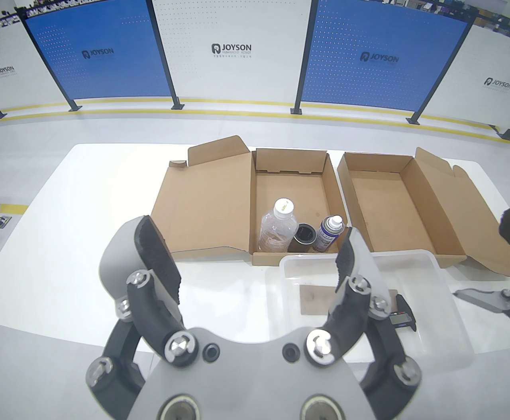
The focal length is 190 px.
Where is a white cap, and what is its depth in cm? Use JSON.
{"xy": [284, 207], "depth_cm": 29.6}
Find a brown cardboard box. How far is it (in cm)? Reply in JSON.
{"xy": [211, 205], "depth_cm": 47.5}
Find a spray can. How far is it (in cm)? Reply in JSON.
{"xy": [332, 226], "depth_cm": 36.9}
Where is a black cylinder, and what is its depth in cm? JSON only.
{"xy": [303, 240], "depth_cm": 41.2}
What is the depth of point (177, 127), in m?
2.15
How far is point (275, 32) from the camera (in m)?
1.71
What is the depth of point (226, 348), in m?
0.06
